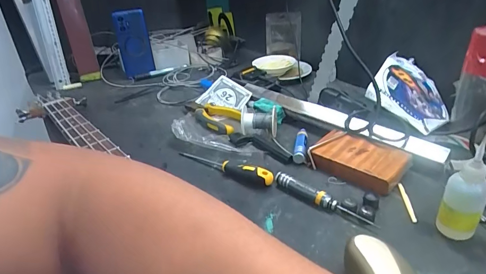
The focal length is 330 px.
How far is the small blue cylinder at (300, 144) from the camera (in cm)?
53.0
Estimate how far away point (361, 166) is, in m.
0.457
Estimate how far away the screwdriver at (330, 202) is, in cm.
41.7
